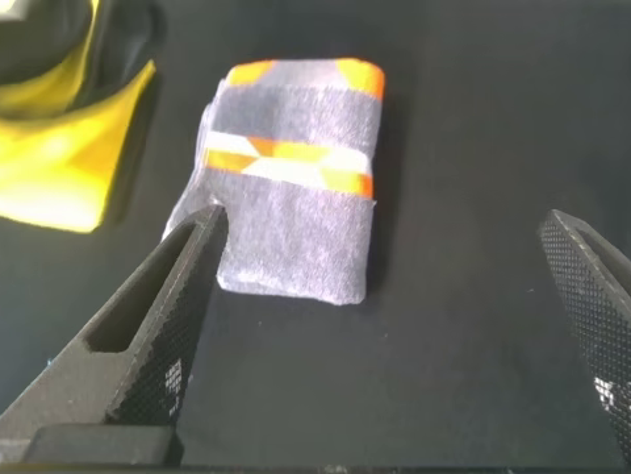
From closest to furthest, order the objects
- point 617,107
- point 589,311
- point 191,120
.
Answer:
point 589,311
point 617,107
point 191,120

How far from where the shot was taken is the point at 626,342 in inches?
3.18

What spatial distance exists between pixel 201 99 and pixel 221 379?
0.280 meters

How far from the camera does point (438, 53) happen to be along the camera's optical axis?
1.187ft

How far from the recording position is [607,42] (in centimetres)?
31.1

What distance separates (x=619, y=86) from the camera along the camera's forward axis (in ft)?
1.003

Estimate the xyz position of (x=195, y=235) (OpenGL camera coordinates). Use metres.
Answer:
(-0.031, 0.000, -0.113)

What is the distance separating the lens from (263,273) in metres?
0.352

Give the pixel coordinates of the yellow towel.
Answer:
(49, 145)

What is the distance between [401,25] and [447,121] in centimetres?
10.0

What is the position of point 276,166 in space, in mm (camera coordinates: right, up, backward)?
(-32, 59, -365)

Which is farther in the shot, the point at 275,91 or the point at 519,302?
the point at 275,91

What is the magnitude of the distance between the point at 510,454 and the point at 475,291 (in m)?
0.127

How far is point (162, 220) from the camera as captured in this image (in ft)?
1.501

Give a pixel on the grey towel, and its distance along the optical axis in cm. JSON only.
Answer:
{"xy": [291, 198], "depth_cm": 35.4}

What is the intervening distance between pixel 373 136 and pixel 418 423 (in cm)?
23.5

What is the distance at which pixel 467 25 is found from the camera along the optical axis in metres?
0.354

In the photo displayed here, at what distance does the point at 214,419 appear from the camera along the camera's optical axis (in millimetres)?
409

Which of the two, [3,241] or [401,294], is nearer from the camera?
[401,294]
